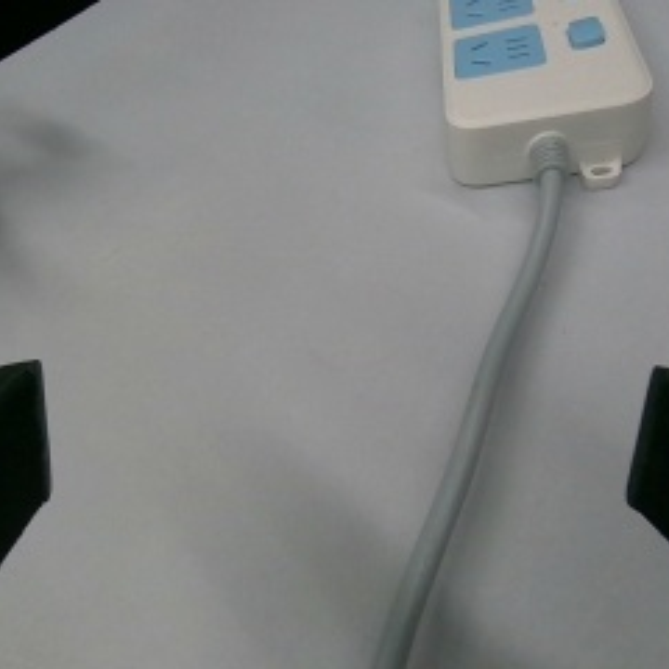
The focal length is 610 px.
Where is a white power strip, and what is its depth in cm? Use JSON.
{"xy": [544, 62], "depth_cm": 23.1}
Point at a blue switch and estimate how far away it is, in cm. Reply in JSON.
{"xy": [586, 32], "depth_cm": 23.5}
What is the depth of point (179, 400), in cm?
22.0
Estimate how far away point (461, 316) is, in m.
0.204
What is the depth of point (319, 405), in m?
0.200
